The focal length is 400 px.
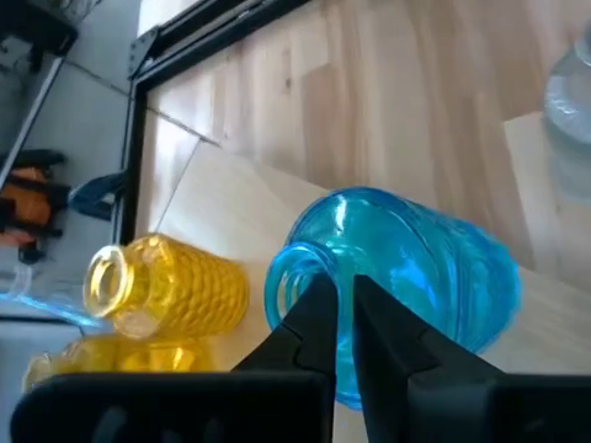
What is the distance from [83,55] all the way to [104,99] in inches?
23.77

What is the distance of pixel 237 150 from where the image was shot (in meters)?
0.42

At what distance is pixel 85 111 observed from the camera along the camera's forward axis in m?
2.56

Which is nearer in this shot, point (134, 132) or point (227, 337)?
point (227, 337)

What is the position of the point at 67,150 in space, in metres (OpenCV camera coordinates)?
(-1.444, -0.448, 2.566)

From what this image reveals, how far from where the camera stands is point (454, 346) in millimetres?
66

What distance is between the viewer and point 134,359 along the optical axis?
0.27 meters

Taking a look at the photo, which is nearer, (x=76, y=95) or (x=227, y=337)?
(x=227, y=337)

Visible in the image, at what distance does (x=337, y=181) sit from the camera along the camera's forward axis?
1.118ft

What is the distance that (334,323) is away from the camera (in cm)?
7.5

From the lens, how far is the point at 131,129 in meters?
0.52

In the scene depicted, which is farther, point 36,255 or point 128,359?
point 36,255

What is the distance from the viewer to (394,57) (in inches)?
13.34

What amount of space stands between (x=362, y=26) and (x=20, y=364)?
260.8cm

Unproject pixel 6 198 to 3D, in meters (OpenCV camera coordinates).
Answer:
(-1.495, -0.118, 2.105)

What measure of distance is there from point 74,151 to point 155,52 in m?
2.30

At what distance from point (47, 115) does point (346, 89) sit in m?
3.15
